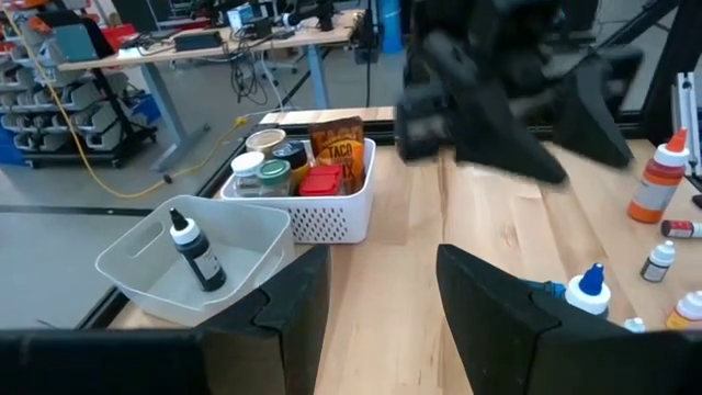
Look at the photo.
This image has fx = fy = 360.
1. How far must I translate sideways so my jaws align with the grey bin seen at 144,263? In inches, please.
11 inches left
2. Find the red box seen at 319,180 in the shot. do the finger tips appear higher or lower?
lower
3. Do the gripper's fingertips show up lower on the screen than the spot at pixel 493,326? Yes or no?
no
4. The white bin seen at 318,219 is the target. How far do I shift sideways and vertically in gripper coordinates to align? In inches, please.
2 inches left; 5 inches down
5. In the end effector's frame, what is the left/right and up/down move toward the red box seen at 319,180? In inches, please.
2 inches left; 3 inches down
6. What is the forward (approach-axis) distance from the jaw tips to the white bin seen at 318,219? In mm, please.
about 319 millimeters
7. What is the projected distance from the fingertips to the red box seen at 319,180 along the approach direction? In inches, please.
about 13 inches
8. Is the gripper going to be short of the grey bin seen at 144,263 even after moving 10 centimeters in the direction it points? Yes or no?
yes
